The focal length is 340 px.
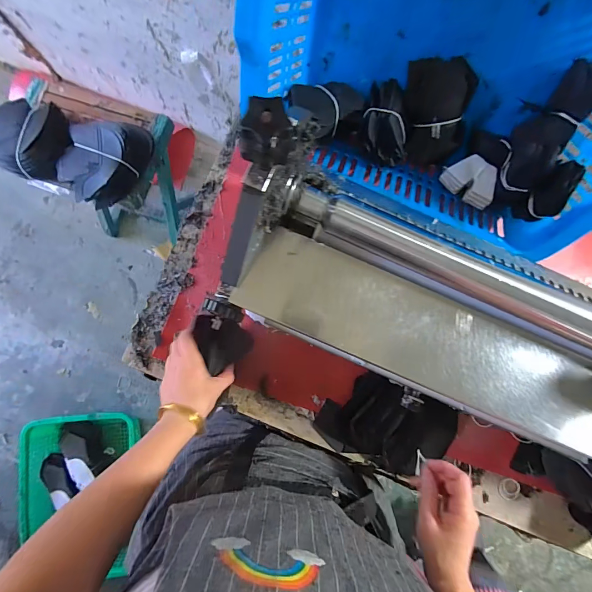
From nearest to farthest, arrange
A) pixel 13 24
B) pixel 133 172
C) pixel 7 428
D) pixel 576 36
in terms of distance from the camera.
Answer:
pixel 576 36 → pixel 133 172 → pixel 13 24 → pixel 7 428

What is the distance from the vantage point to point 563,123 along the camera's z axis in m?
0.491

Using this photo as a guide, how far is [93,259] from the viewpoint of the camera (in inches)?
49.94

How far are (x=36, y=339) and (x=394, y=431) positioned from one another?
131.9 cm

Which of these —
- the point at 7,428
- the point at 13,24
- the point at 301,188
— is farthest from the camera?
the point at 7,428

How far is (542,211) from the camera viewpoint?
521 mm

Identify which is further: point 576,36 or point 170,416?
point 576,36

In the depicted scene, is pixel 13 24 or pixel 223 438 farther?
pixel 13 24

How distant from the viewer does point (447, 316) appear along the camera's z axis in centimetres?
37.3

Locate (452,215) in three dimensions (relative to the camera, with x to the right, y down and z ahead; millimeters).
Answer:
(252, -130, 552)

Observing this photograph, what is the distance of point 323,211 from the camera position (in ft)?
1.135

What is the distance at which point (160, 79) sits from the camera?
1037mm

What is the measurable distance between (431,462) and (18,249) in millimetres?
1506

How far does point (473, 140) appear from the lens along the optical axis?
584 mm

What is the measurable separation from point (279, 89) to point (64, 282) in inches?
43.99

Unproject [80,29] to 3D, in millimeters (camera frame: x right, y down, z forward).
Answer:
(-585, -724, 930)

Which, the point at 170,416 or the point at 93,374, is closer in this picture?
the point at 170,416

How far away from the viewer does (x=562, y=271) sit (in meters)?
0.567

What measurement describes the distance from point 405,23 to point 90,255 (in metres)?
1.219

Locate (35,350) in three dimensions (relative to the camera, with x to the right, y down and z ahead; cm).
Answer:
(-94.2, 19.8, 123.7)

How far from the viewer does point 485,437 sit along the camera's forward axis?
0.540 m

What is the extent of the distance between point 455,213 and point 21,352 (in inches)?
57.70

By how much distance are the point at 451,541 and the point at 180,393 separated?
34.3 centimetres
